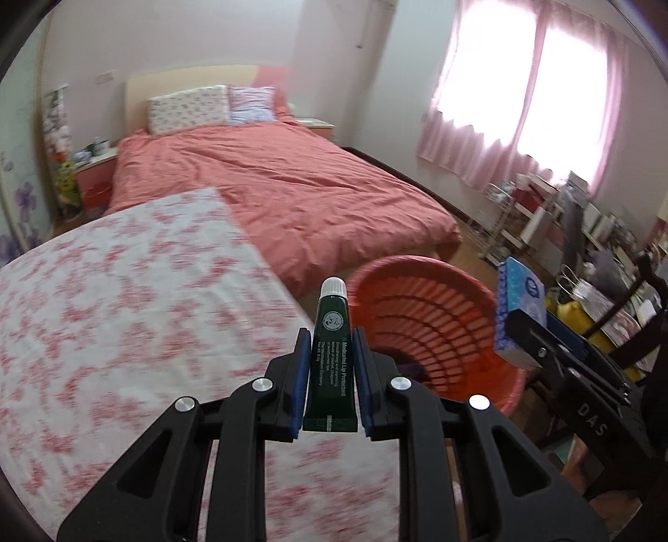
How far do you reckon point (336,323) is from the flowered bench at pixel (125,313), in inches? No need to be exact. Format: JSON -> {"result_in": 10}
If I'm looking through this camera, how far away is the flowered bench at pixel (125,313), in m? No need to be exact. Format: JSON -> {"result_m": 0.21}
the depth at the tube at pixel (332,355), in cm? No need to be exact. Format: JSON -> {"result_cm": 10}
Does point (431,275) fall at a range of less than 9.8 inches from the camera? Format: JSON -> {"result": false}
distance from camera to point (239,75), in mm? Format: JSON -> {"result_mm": 1658}
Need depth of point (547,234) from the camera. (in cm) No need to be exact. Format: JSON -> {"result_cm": 130}
